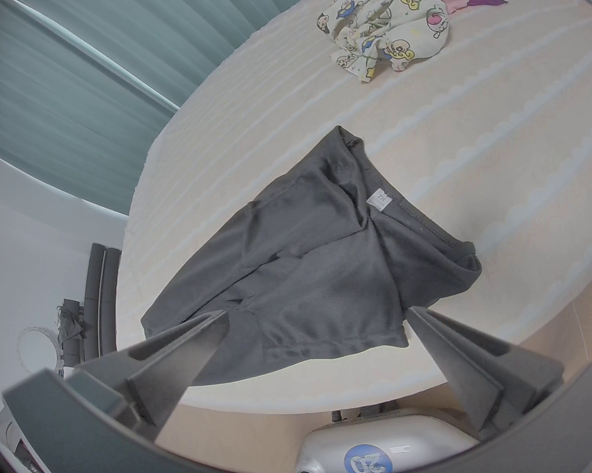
How far away does the point at x=318, y=377 sit from the point where this was shot?
=> Somewhere near 18 centimeters.
How far does the point at x=140, y=199 lie from the point of view of this shot?
=> The point at x=140, y=199 sits about 82 centimeters away.
What's the depth to the point at x=203, y=179?
=> Approximately 42 centimeters.
